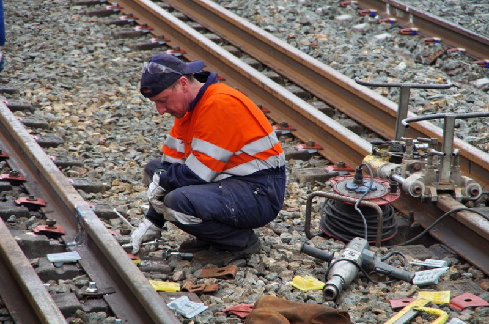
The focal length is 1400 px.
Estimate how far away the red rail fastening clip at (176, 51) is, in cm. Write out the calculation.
Edges: (166, 51), (186, 52)
Actual span ≈ 23.8 cm
Span in the image = √((186 - 166)² + (52 - 51)²) = 20 px
Distance = focal length · actual span / span in the image = 1400 · 23.8 / 20 = 1666.0 cm
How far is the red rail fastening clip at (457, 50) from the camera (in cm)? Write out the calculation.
Edges: (446, 49), (465, 50)
Actual span ≈ 21.5 cm
Span in the image = √((465 - 446)² + (50 - 49)²) = 19 px
Distance = focal length · actual span / span in the image = 1400 · 21.5 / 19 = 1584.2 cm
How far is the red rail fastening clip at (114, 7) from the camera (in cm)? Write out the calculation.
Edges: (105, 7), (121, 7)
Actual span ≈ 22.5 cm
Span in the image = 121 - 105 = 16 px
Distance = focal length · actual span / span in the image = 1400 · 22.5 / 16 = 1968.8 cm
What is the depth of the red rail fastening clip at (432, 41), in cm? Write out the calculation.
Edges: (423, 41), (440, 39)
Actual span ≈ 21.1 cm
Span in the image = √((440 - 423)² + (41 - 39)²) = 17 px
Distance = focal length · actual span / span in the image = 1400 · 21.1 / 17 = 1737.6 cm
